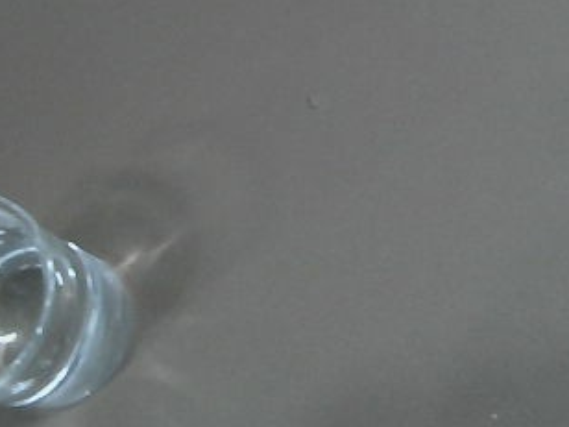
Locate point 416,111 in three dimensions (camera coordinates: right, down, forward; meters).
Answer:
(0.040, -0.031, 0.255)

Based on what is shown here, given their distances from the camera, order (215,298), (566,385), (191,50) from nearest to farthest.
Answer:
1. (566,385)
2. (215,298)
3. (191,50)

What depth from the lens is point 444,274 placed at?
0.793 feet

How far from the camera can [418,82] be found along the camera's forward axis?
0.26 metres

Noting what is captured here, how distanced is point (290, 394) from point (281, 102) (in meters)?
0.09

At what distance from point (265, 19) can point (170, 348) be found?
106 millimetres

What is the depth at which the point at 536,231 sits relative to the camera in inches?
9.45

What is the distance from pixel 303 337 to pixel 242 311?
0.064 feet

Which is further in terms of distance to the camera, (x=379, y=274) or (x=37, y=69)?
(x=37, y=69)

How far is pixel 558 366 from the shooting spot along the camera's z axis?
230 mm

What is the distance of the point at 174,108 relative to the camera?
26.9 centimetres

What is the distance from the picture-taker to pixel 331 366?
24.0 centimetres

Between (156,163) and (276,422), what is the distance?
8.6cm

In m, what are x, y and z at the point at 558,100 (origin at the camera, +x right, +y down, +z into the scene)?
(0.081, -0.033, 0.248)

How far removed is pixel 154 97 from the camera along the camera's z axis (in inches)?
10.66

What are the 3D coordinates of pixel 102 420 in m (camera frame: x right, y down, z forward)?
(-0.051, 0.059, 0.248)

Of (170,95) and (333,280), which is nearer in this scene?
(333,280)

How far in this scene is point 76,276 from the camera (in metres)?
0.23

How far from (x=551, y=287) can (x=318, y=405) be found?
72 millimetres

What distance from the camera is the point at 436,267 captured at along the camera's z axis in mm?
242

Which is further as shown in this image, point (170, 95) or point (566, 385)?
point (170, 95)

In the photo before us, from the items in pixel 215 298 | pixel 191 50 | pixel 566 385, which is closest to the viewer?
pixel 566 385

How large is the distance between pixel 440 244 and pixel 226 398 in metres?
0.07
